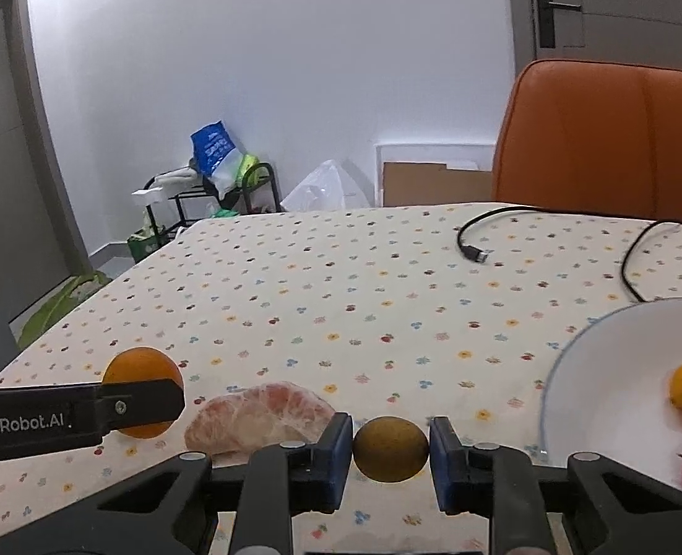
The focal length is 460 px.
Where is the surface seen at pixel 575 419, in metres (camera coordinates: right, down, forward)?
(0.097, 0.058, 0.167)

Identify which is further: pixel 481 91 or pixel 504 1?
pixel 481 91

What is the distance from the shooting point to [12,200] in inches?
82.07

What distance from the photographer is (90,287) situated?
2292 mm

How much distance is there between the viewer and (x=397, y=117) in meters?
1.598

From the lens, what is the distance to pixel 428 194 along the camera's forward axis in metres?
1.613

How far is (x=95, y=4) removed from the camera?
1.837 meters

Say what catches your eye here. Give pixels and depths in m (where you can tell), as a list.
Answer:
- black cable (624, 262)
- small olive-green round fruit (390, 449): 0.115 m
- white plate (616, 352): 0.196 m
- orange chair (650, 152): 0.479 m

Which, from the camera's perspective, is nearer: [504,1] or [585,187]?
[585,187]

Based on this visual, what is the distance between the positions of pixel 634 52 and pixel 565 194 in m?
1.153

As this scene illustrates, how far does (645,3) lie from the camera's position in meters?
1.040

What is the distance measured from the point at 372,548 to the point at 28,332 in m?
2.522

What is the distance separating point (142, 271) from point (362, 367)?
0.999 ft

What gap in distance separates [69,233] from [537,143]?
2617mm

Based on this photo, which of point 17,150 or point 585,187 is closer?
point 585,187

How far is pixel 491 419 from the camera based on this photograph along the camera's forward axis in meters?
0.209

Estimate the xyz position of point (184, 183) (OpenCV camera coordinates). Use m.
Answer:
(-0.688, -0.416, 1.912)

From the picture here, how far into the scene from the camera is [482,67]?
54.93 inches
